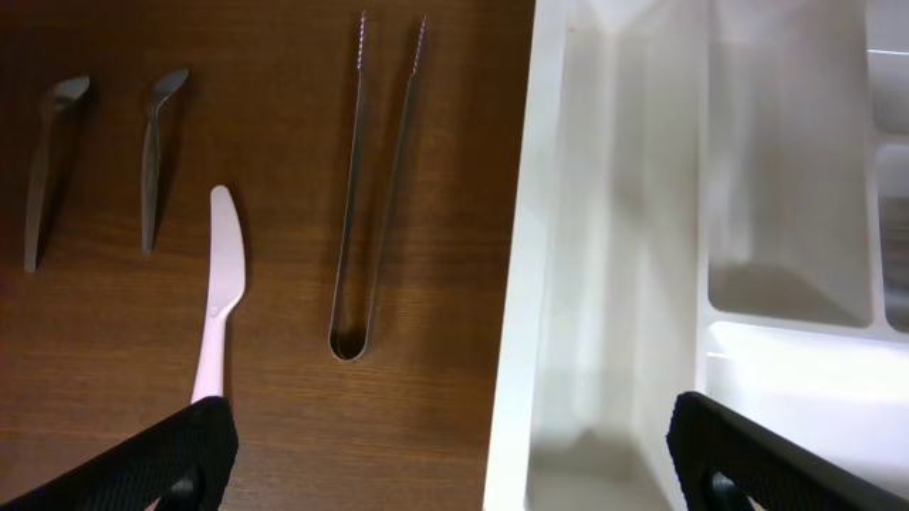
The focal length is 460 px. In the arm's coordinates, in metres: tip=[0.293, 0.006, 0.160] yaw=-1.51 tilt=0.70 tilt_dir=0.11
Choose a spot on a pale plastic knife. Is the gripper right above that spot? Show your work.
Pale plastic knife: pixel (216, 298)
Where the gripper would land: (466, 389)
Error right in the image ≈ -0.149 m
Error up in the image ≈ 0.050 m
Image right, in the arm's axes = (cos(yaw), sin(yaw)) = (cos(-1.51), sin(-1.51)) = (0.061, -0.998)
Image up, in the arm's axes = (-sin(yaw), cos(yaw)) = (0.998, 0.061)
Move = error right × image right + error up × image up = -0.149 × (0.061, -0.998) + 0.050 × (0.998, 0.061) = (0.041, 0.152) m
Target = tip + move = (0.293, 0.006) + (0.041, 0.152) = (0.334, 0.158) m
Length of the move = √(0.041² + 0.152²) = 0.157 m
Lined up (within 0.02 m)? 0.157 ≥ 0.02, so no
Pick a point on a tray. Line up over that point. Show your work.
Tray: pixel (639, 213)
Where the gripper would land: (466, 389)
Error right in the image ≈ 0.104 m
Error up in the image ≈ 0.103 m
Image right, in the arm's axes = (cos(yaw), sin(yaw)) = (cos(-1.51), sin(-1.51)) = (0.061, -0.998)
Image up, in the arm's axes = (-sin(yaw), cos(yaw)) = (0.998, 0.061)
Move = error right × image right + error up × image up = 0.104 × (0.061, -0.998) + 0.103 × (0.998, 0.061) = (0.109, -0.098) m
Target = tip + move = (0.293, 0.006) + (0.109, -0.098) = (0.402, -0.092) m
Length of the move = √(0.109² + (-0.098)²) = 0.147 m
Already lined up (within 0.02 m)? 0.147 ≥ 0.02, so no
